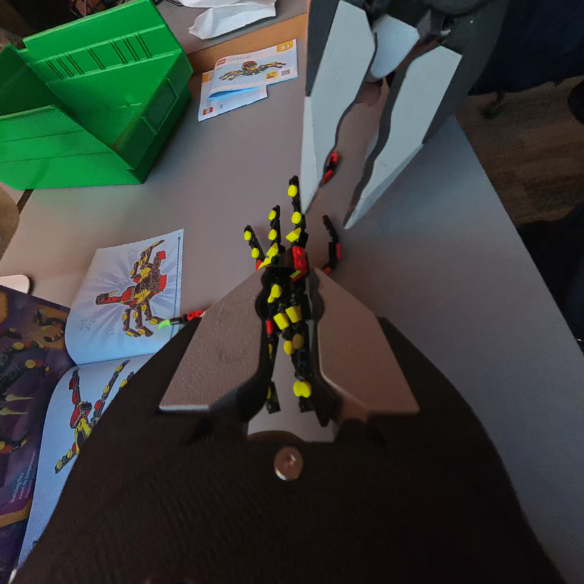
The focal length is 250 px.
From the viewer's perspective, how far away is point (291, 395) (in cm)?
17.2

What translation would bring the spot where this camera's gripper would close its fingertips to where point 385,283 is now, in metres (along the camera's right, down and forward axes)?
(0.073, 0.008, 0.037)

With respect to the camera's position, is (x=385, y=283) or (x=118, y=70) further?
(x=118, y=70)

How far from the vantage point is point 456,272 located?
0.180 m

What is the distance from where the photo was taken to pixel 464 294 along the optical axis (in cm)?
17.2

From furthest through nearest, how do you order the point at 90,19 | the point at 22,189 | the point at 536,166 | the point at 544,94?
the point at 544,94 > the point at 536,166 > the point at 22,189 > the point at 90,19

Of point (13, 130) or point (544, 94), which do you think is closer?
point (13, 130)

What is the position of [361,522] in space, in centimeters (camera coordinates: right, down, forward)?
(1.2, 4.0, 4.2)

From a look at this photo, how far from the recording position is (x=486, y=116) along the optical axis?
1139mm

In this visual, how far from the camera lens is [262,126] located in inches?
12.17

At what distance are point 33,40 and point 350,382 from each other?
0.638m

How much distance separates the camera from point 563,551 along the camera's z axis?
0.115 meters

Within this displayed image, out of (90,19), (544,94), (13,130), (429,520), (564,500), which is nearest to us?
(429,520)

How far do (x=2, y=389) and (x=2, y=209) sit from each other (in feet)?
0.631

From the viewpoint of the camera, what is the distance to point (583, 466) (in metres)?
0.125

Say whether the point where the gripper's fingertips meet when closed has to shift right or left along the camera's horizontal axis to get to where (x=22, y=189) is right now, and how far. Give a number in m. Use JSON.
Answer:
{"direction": "left", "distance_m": 0.429}

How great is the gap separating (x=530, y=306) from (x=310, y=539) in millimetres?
196

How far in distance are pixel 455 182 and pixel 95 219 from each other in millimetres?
405

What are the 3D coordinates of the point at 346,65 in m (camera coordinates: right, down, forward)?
(0.029, -0.119, 0.129)

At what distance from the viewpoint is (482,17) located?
12.0 cm

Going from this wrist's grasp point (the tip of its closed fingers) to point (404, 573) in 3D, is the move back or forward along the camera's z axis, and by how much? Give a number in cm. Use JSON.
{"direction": "back", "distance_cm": 11.5}

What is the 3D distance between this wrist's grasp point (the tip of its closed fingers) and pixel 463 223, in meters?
0.148

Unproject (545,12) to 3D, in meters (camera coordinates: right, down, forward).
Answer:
(0.203, -0.225, 0.197)

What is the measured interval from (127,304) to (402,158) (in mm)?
254

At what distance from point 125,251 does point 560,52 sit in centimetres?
45.7

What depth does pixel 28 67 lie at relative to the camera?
39.8 centimetres
